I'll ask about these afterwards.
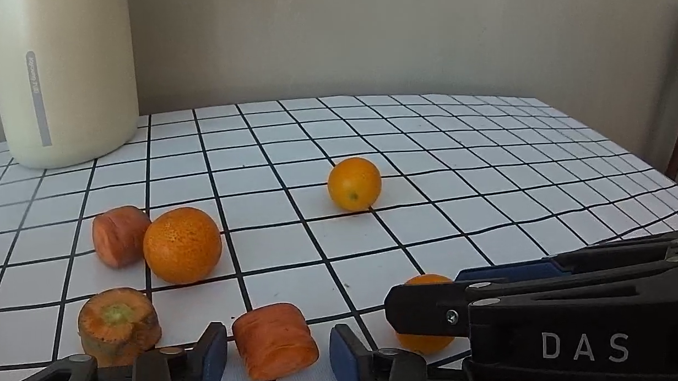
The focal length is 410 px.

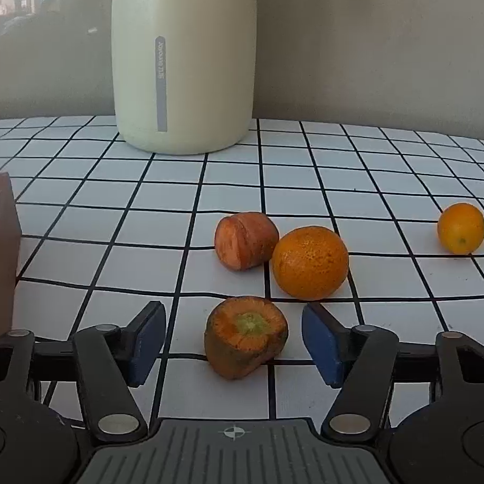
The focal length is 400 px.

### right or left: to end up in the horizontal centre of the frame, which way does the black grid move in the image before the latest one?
Left

